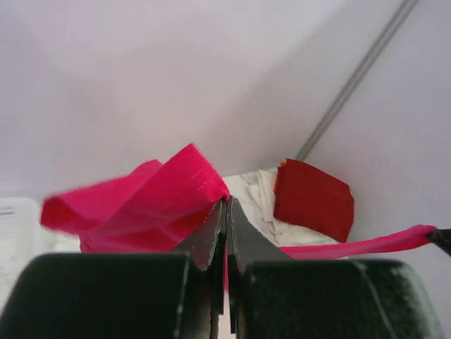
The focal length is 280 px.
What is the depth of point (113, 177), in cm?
71.2
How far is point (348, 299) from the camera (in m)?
0.03
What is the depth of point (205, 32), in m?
0.53
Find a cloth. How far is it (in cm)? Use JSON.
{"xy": [313, 200], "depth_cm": 82.5}
